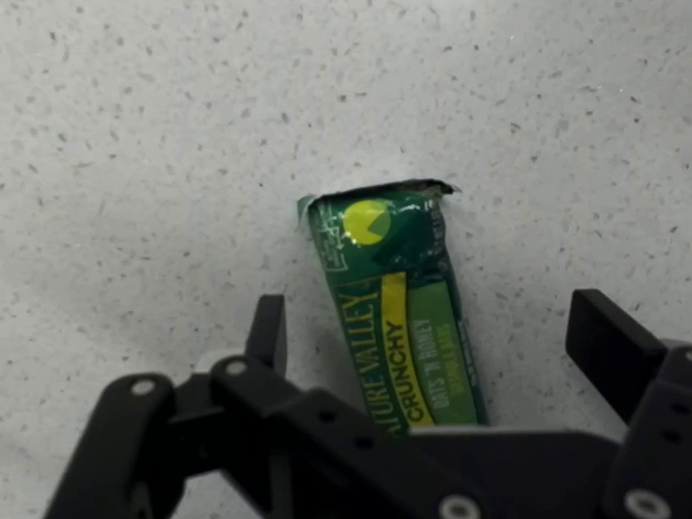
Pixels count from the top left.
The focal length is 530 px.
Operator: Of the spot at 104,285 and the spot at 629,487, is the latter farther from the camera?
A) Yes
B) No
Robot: B
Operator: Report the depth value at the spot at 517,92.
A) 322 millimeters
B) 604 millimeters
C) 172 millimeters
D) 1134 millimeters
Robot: C
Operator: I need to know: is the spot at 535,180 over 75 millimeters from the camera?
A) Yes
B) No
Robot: A
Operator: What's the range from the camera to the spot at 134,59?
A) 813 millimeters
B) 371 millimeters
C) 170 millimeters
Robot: C
